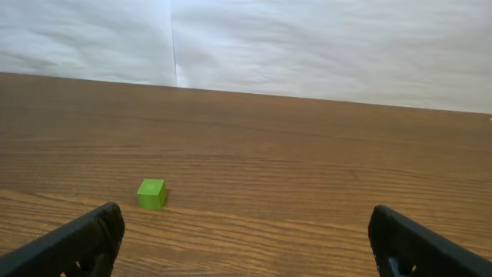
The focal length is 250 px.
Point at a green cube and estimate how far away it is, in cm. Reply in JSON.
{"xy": [151, 193], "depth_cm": 30.5}
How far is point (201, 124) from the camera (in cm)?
49.9
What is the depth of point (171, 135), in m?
0.459
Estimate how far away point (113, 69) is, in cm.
63.8
